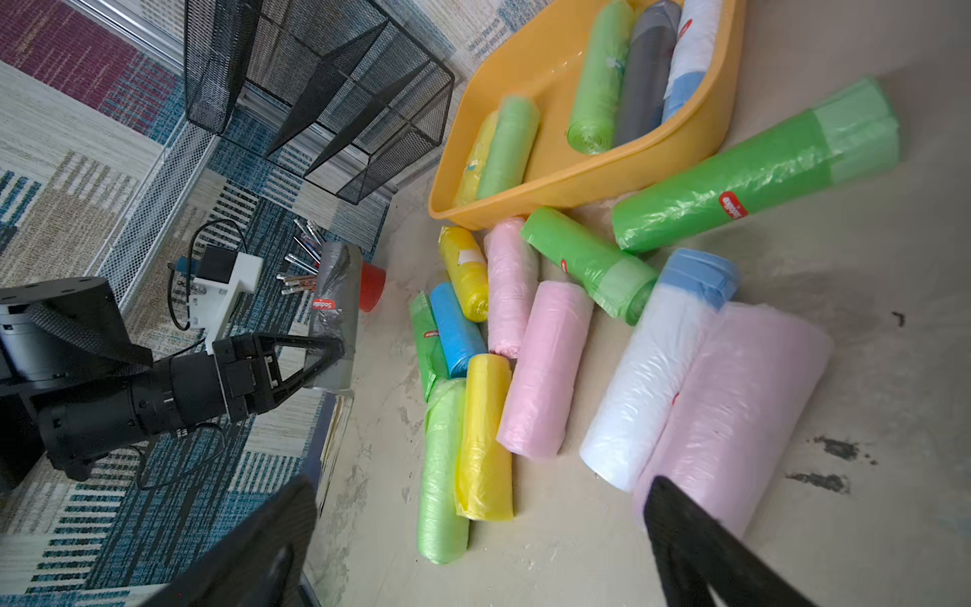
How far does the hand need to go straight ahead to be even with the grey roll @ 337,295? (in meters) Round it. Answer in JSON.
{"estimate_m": 0.25}
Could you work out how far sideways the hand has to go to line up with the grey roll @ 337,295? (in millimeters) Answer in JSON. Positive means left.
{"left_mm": 148}
